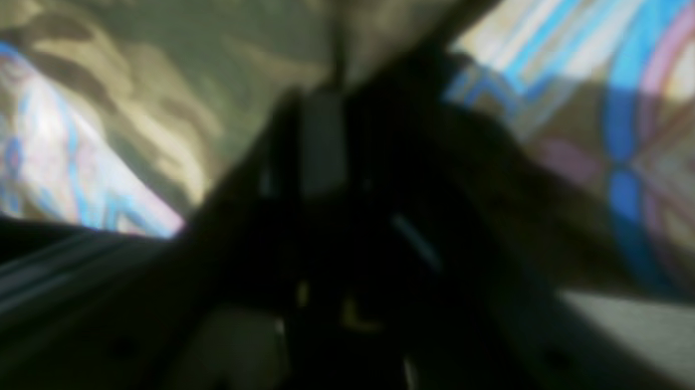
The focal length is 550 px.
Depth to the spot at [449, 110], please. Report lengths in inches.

3.9 in

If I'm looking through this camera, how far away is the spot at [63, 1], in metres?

0.144 m

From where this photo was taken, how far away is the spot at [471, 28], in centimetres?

9.3 cm

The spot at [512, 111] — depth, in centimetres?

10.0 cm

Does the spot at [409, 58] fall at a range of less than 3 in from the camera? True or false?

false

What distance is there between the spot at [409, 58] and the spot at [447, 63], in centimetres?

0.8 cm

